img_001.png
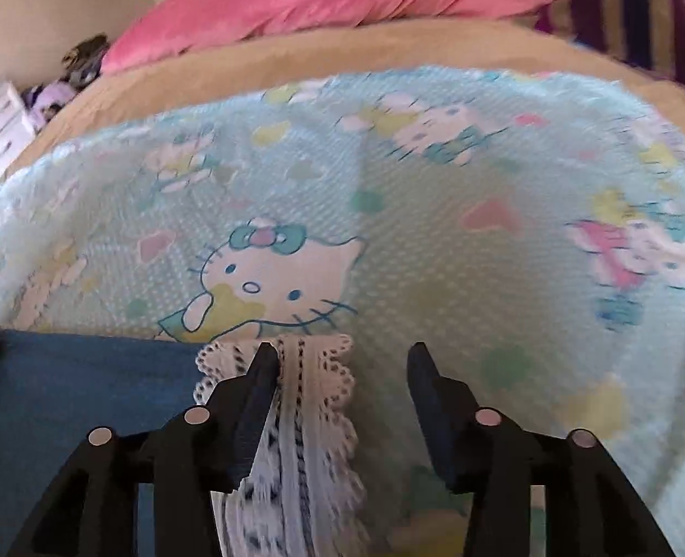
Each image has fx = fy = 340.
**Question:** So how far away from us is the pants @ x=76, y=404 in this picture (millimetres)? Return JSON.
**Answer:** {"answer_mm": 137}

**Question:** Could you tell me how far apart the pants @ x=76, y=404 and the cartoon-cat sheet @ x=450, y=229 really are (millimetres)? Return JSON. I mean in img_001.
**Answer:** {"answer_mm": 231}

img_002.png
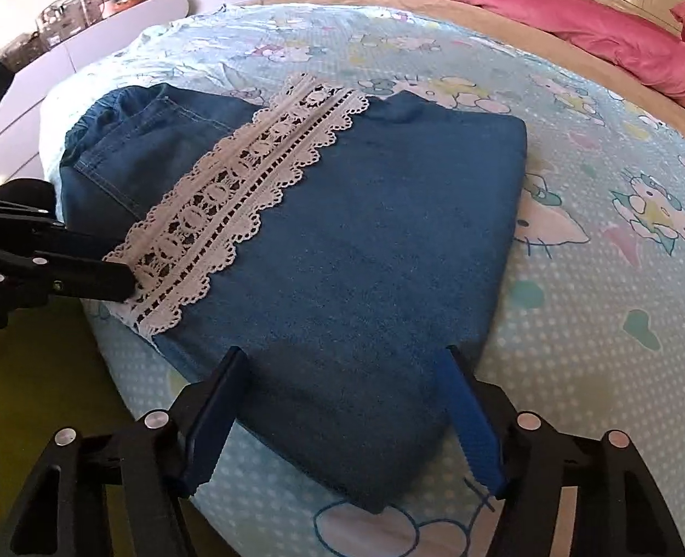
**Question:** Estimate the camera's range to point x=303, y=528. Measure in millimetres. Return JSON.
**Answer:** {"answer_mm": 95}

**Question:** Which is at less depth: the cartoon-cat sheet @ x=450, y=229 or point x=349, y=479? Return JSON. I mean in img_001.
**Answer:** {"answer": "point x=349, y=479"}

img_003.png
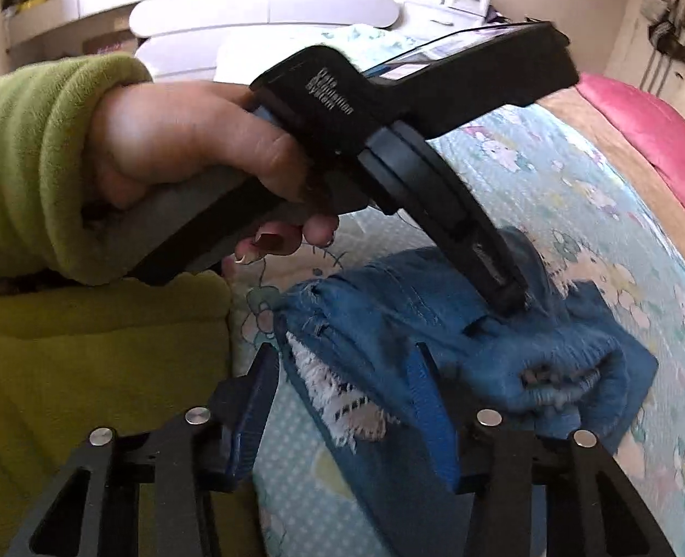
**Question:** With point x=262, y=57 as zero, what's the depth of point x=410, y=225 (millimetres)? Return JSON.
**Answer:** {"answer_mm": -250}

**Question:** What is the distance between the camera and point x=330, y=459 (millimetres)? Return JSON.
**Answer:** {"answer_mm": 153}

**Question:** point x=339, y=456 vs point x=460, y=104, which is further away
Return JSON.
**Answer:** {"answer": "point x=339, y=456"}

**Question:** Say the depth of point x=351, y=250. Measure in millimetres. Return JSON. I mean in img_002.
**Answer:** {"answer_mm": 143}

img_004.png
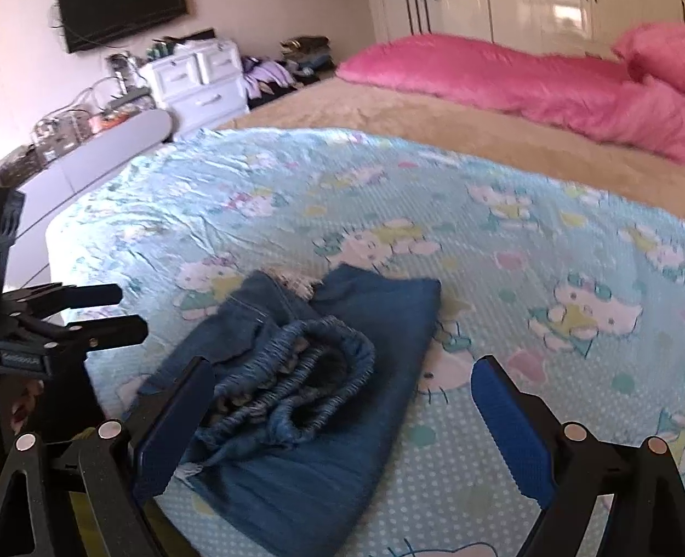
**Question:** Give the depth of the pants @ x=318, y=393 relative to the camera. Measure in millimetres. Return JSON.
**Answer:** {"answer_mm": 197}

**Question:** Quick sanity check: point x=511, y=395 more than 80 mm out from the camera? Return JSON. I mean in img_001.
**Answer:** {"answer": true}

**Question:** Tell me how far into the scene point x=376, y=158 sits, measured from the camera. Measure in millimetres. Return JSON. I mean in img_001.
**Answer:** {"answer_mm": 216}

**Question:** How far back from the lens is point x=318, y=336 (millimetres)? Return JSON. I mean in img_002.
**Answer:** {"answer_mm": 122}

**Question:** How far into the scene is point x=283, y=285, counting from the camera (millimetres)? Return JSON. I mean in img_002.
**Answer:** {"answer_mm": 135}

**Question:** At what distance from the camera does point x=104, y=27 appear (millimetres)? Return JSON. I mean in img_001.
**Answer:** {"answer_mm": 1594}

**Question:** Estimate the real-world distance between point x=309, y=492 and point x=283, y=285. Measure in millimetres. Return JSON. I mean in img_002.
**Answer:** {"answer_mm": 81}

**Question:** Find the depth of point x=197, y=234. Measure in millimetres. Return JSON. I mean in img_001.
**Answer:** {"answer_mm": 209}

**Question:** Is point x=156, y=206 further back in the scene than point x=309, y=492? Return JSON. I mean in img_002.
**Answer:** {"answer": true}

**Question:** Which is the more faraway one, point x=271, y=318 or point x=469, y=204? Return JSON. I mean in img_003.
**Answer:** {"answer": "point x=271, y=318"}

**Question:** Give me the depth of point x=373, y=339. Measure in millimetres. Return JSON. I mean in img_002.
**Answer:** {"answer_mm": 120}

